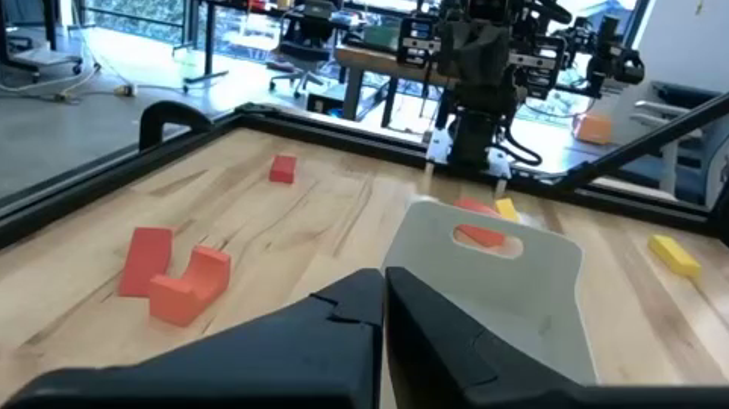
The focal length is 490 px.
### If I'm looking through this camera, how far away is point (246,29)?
Around 176.5 inches.

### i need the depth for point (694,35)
Around 154.8 inches.

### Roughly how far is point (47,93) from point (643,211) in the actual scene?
Around 151.2 inches.

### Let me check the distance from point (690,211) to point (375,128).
Around 19.8 inches.

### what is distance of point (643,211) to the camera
Around 28.4 inches.

